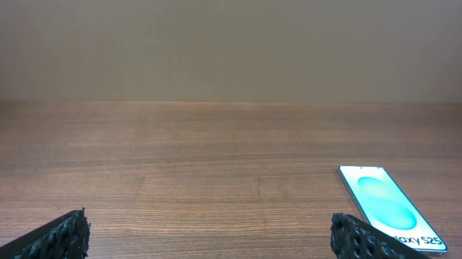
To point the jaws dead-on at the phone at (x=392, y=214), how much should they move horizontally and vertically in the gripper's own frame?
right 8.7 in, down 6.2 in
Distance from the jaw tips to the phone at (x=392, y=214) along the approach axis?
6.8 in
